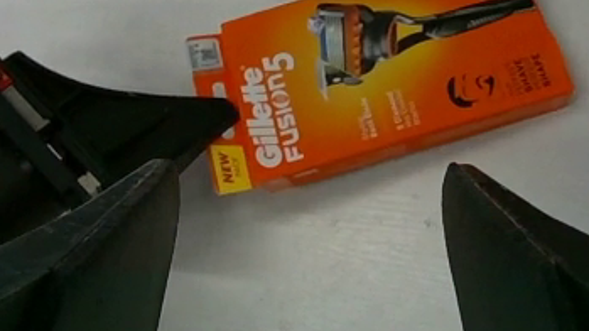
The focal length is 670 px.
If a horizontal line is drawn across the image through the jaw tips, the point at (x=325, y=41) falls above it.
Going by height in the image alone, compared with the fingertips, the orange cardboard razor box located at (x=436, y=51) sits higher.
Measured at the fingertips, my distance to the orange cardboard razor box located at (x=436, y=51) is 23 cm.
